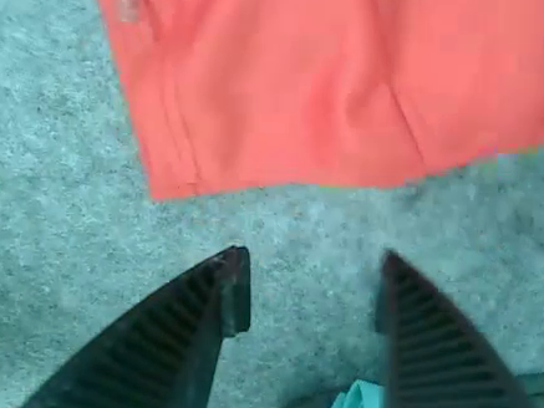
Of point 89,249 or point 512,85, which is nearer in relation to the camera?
point 512,85

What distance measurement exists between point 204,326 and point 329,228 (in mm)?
134

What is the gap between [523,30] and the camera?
0.639 feet

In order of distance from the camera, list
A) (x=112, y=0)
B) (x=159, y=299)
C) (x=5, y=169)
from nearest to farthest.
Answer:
1. (x=159, y=299)
2. (x=112, y=0)
3. (x=5, y=169)

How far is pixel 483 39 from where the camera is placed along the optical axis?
0.195 m

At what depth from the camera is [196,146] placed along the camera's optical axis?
0.209 metres

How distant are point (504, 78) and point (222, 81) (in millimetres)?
102

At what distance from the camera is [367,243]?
241mm

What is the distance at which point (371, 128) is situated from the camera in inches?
7.94

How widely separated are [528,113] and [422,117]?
0.041 m

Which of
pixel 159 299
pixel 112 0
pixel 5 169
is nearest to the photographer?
pixel 159 299

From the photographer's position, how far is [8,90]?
8.26 inches

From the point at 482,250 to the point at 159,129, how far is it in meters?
0.146

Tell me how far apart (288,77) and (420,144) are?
2.15 inches

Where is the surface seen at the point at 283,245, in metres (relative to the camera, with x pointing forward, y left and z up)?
(0.242, -0.005, -0.018)

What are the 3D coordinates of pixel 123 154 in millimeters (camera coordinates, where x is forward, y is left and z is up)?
(222, 58, 19)

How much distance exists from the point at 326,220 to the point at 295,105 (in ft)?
0.189

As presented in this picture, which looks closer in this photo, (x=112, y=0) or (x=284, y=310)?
(x=112, y=0)

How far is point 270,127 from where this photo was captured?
205 mm

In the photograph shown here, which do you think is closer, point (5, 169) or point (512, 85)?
point (512, 85)

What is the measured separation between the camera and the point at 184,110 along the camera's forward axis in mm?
202

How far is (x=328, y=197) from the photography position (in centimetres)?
23.1

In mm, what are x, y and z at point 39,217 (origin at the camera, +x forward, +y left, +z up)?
(234, 95, -5)
